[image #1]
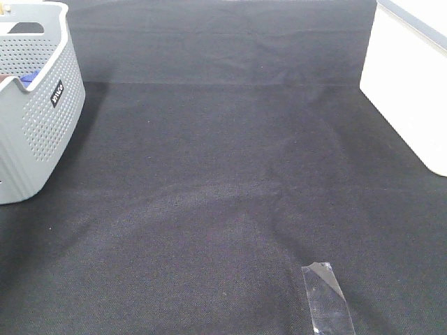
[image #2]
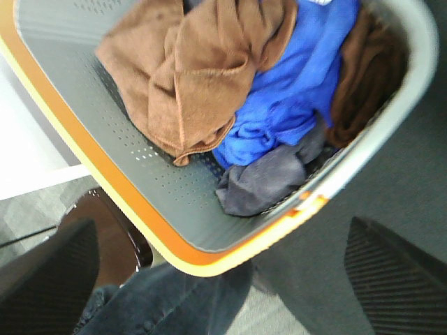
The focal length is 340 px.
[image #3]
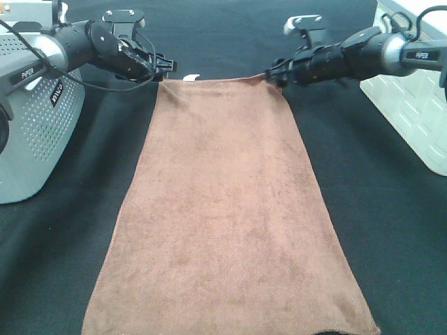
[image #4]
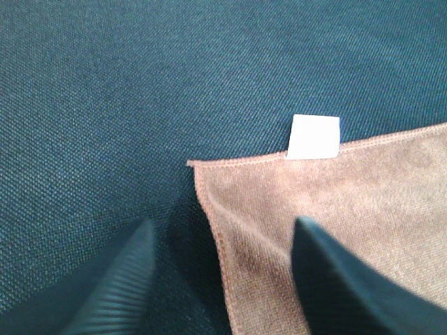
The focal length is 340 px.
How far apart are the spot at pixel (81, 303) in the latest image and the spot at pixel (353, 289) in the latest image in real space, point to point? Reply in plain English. Taking depth into account, the spot at pixel (81, 303) in the latest image and the spot at pixel (353, 289) in the latest image are 5.8 centimetres apart.
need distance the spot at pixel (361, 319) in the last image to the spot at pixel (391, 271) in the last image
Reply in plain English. Straight-line distance, the spot at pixel (361, 319) in the last image to the spot at pixel (391, 271) in the last image: 11.5 centimetres.
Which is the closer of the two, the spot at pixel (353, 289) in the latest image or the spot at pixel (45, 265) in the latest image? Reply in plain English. Of the spot at pixel (353, 289) in the latest image and the spot at pixel (45, 265) in the latest image, nearest the camera position is the spot at pixel (353, 289) in the latest image.
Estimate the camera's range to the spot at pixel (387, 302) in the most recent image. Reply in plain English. Measured from the camera, the spot at pixel (387, 302) in the most recent image is 7.0 centimetres away.
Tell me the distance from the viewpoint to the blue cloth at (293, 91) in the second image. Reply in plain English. The blue cloth at (293, 91) in the second image appears at a camera distance of 30.6 centimetres.
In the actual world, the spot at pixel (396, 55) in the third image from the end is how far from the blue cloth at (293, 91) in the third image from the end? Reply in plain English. The Euclidean distance from the spot at pixel (396, 55) in the third image from the end to the blue cloth at (293, 91) in the third image from the end measures 8.4 centimetres.
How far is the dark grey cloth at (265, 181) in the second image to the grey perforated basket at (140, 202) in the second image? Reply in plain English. Measured in 3D, the distance from the dark grey cloth at (265, 181) in the second image to the grey perforated basket at (140, 202) in the second image is 11.7 centimetres.
